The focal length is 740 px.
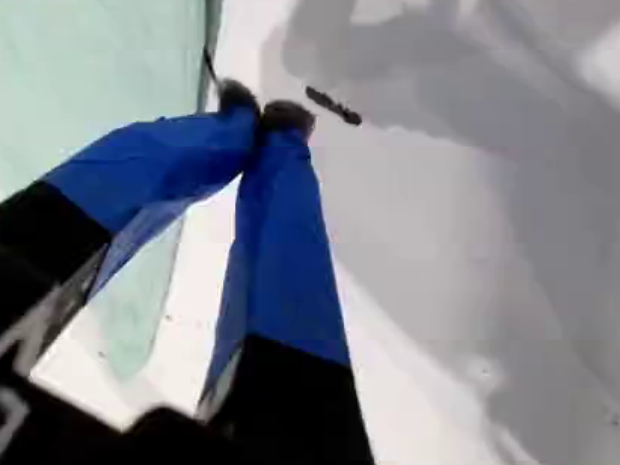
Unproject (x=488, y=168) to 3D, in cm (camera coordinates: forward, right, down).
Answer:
(14.8, 3.5, -1.3)

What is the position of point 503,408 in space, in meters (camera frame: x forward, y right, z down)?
(0.170, 0.042, 0.038)

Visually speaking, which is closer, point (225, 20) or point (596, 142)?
point (596, 142)

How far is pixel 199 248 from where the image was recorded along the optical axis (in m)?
0.234

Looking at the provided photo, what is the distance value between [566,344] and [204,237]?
0.377 feet

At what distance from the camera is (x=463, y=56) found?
14.2cm

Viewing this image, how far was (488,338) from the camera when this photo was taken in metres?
0.165

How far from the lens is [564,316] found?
149mm

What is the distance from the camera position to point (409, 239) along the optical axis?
170mm

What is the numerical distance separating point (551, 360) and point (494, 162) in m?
0.042

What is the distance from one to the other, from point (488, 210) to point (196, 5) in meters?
0.092

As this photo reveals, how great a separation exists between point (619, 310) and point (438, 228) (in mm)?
39

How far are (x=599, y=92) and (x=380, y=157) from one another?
5.2 centimetres

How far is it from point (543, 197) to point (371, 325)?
0.063 meters

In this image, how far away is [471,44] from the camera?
140 mm

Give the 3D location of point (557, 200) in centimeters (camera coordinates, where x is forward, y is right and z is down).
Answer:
(14.0, 4.5, -0.6)

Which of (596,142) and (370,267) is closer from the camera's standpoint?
(596,142)

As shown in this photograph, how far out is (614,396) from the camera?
148 mm

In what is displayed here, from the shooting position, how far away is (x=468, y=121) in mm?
147

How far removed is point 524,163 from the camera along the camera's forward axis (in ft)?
0.465
